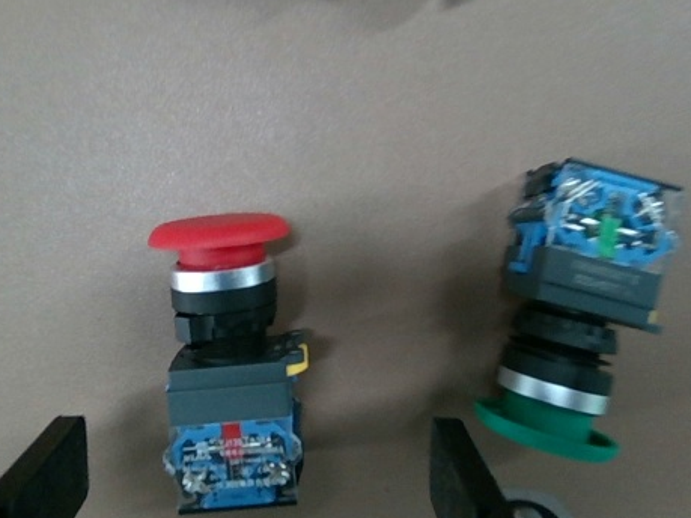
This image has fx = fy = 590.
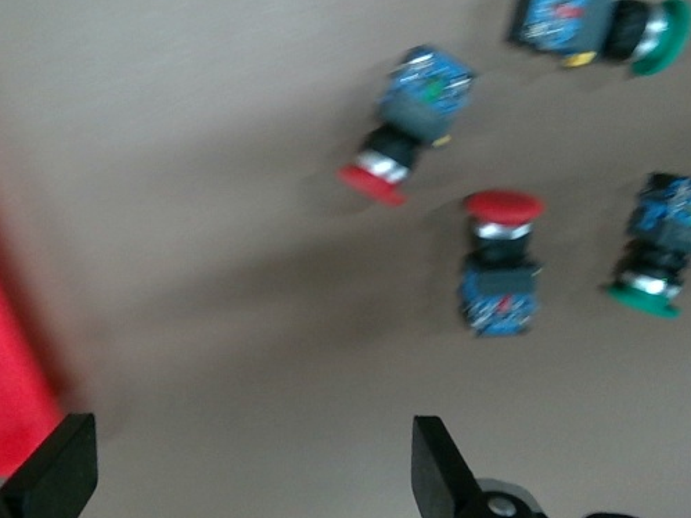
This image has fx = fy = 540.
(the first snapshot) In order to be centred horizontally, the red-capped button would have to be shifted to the right.
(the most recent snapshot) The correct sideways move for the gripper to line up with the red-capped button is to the right.
